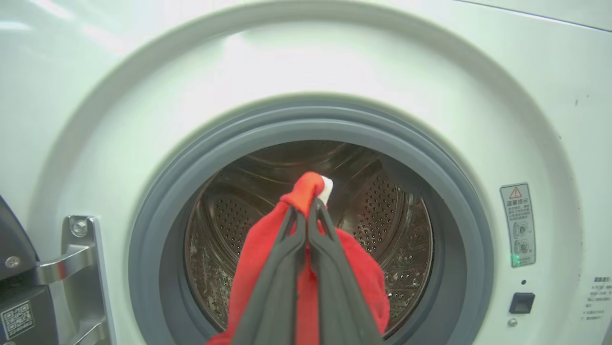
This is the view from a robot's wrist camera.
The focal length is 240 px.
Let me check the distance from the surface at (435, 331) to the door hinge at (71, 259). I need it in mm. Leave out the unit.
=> 319
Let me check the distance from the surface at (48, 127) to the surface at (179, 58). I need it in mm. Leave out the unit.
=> 102
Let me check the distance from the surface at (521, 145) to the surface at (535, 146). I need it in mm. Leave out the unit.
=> 10
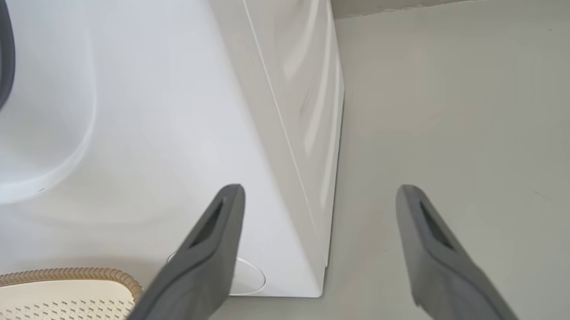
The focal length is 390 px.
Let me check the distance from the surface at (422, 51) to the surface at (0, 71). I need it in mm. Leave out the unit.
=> 686
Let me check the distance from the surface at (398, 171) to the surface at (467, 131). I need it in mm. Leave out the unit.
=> 128
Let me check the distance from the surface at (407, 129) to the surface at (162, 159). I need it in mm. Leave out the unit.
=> 427
